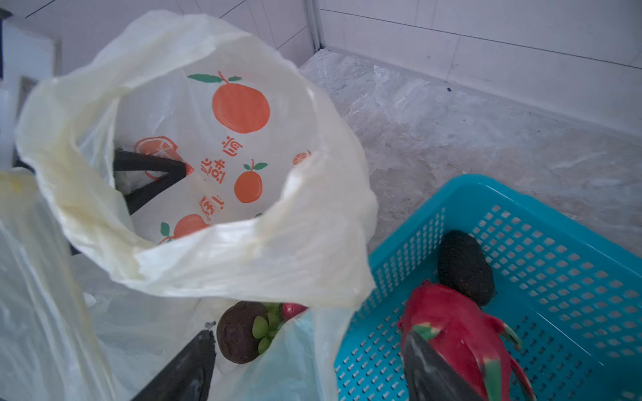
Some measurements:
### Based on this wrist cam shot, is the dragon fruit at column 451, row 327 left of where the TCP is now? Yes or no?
no

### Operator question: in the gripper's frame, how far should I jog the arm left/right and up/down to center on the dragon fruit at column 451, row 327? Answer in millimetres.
129 mm right, then 98 mm down

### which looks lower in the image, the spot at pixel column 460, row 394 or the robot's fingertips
the spot at pixel column 460, row 394

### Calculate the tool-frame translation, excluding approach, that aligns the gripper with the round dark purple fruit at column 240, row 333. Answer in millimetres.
79 mm left, then 131 mm down

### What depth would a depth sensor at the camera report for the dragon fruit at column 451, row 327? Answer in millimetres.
~211 mm

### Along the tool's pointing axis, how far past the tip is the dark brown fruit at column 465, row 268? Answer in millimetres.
~147 mm

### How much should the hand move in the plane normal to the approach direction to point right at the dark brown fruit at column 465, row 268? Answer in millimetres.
178 mm right, then 88 mm down

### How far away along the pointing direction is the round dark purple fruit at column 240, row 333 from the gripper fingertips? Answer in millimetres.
~98 mm

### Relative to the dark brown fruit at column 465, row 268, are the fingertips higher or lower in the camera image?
lower

